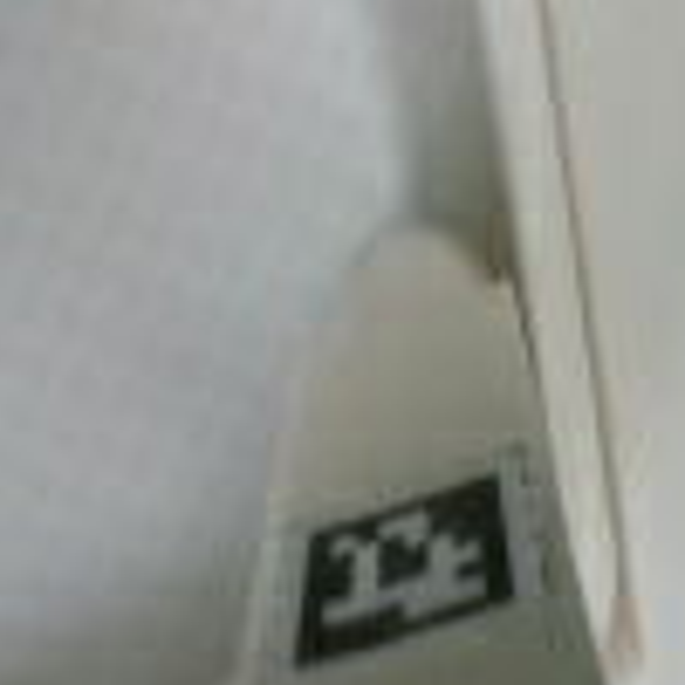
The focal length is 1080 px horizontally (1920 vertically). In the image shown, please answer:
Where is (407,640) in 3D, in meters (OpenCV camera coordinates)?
(0.006, 0.016, 0.099)

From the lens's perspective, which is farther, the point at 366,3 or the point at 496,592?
the point at 366,3

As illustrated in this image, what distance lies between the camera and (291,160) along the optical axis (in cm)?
18.1

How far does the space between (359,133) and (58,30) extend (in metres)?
0.049

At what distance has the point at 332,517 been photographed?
120mm

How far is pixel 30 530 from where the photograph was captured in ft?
0.629

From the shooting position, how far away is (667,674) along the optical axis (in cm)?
16.8

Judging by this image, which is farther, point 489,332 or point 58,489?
point 58,489

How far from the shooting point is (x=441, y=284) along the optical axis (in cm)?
16.5

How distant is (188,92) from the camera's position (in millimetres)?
179

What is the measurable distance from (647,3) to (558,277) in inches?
0.98

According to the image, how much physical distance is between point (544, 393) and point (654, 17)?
0.111 ft

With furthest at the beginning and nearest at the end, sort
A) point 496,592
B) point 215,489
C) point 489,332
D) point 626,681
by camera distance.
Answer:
point 215,489 → point 626,681 → point 489,332 → point 496,592

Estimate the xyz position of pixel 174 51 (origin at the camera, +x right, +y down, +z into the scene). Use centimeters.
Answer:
(-2.7, -2.6, 17.8)

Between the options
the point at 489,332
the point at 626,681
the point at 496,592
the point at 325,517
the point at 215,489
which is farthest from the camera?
the point at 215,489

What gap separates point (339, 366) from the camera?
0.150 metres

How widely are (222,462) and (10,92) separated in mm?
48

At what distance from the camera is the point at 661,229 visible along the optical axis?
0.512 ft

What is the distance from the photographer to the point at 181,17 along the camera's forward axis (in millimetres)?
177

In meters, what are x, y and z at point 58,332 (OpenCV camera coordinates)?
(-0.048, -0.001, 0.186)

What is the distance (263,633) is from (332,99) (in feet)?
0.279

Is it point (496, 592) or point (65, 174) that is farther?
point (65, 174)
